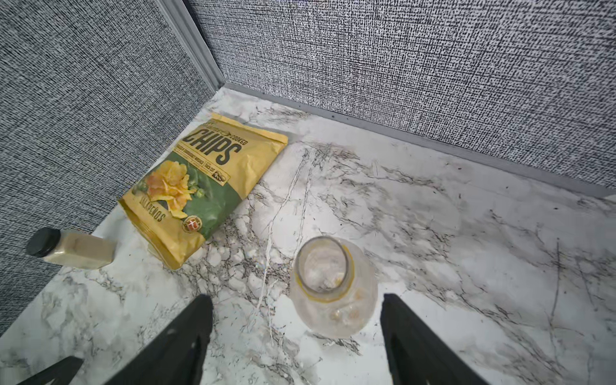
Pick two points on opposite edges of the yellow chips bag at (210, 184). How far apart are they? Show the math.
True span ≈ 15.1 cm
Edge pixels: (174, 148), (234, 208)
Span in pixels = √((234 − 174)² + (208 − 148)²) = 85 px
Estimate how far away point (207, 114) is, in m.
0.556
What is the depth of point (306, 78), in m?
0.474
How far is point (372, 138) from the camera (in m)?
0.412
